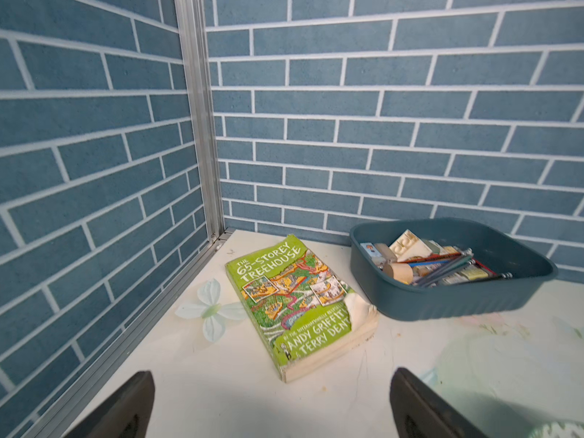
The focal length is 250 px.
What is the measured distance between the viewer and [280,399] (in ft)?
0.773

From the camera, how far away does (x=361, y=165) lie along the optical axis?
464 millimetres

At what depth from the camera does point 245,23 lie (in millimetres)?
418

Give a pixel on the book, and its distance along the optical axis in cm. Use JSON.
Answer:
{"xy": [298, 303], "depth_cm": 31.1}

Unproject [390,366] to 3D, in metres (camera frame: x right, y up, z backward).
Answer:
(0.109, -0.156, -0.278)

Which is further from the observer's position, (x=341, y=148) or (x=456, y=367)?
(x=341, y=148)

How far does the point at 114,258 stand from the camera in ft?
1.055

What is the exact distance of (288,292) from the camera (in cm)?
32.9

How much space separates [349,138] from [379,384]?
351 millimetres

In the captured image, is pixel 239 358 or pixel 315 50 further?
pixel 315 50

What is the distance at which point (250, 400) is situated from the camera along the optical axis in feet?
0.765

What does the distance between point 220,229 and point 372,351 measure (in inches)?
15.71

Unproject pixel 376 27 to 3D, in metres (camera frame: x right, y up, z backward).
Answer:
(0.119, 0.258, -0.386)

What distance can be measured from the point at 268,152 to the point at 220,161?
0.365ft

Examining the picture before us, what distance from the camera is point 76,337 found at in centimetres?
27.5

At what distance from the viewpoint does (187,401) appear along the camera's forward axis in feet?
0.745

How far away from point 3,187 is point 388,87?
48.6 cm

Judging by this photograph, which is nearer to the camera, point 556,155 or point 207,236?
point 556,155
